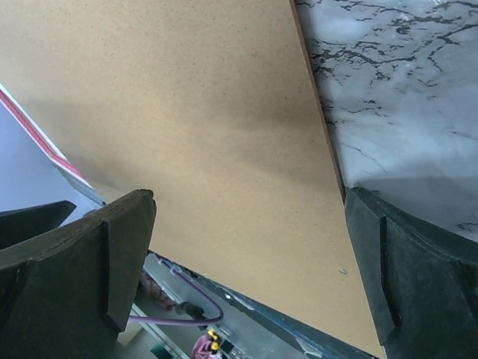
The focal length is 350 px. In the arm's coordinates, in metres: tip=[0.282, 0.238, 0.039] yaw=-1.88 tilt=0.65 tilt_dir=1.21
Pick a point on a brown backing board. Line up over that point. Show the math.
Brown backing board: pixel (153, 54)
Going straight down, the gripper lands at: (279, 164)
Offset right in the picture: about -0.068 m
Offset up in the picture: about 0.036 m
Picture right, in the arm's axes = (cos(yaw), sin(yaw)) = (cos(-1.88), sin(-1.88)) = (-0.304, -0.953)
Picture up, in the arm's axes = (-sin(yaw), cos(yaw)) = (0.953, -0.304)
Move = offset right * picture right + offset up * picture up = -0.068 * (-0.304, -0.953) + 0.036 * (0.953, -0.304) = (0.055, 0.054) m
Target = tip + move = (0.282, 0.238) + (0.055, 0.054) = (0.337, 0.292) m
Distance to move = sqrt(0.055^2 + 0.054^2) = 0.077 m
Lined up to begin with (within 0.02 m)? 0.077 >= 0.02, so no
